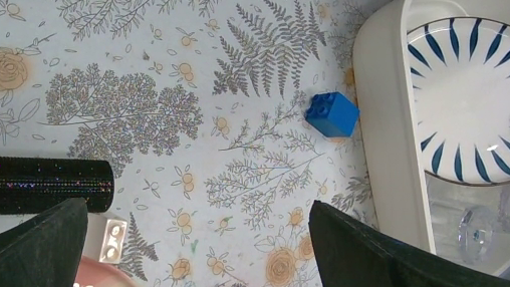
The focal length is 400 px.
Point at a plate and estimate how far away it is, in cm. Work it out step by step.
Pixel: (469, 62)
Endpoints: (469, 17), (469, 184)
Size in pixels = 184 - 17 = 167 px
Physical size ≈ 18.8 cm
Depth = focal length · physical size / size in pixels = 400 · 18.8 / 167 = 45.0 cm
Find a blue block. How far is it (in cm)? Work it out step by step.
Pixel: (331, 113)
Endpoints: (311, 105), (354, 123)
Size in pixels = √((354 - 311)² + (123 - 105)²) = 47 px
Physical size ≈ 4.8 cm
Depth = focal length · physical size / size in pixels = 400 · 4.8 / 47 = 40.9 cm
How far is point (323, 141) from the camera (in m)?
0.43
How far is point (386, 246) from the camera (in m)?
0.10
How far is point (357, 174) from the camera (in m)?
0.46
